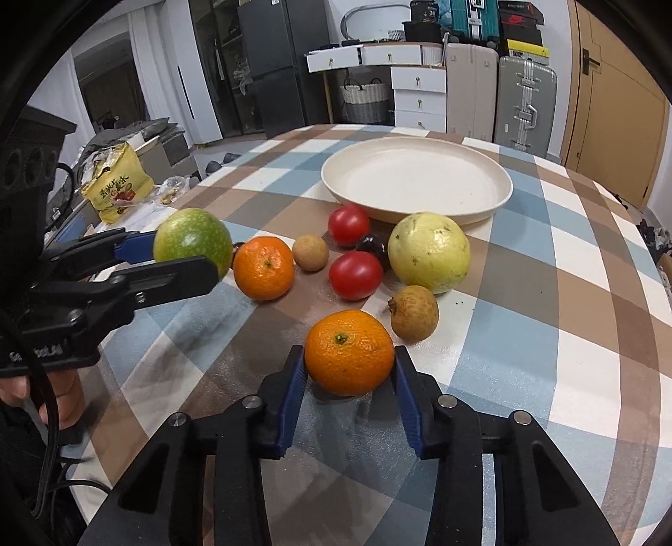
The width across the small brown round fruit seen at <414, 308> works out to 2.9 cm.
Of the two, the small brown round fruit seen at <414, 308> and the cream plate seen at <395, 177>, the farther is the cream plate.
